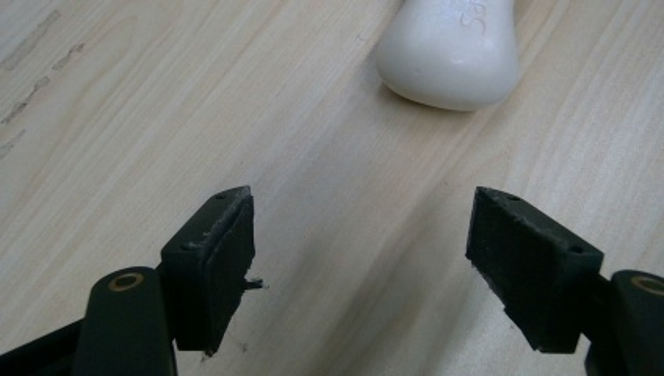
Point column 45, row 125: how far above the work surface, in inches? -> 0.0 in
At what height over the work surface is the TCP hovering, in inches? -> 0.9 in
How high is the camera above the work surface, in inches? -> 5.3 in
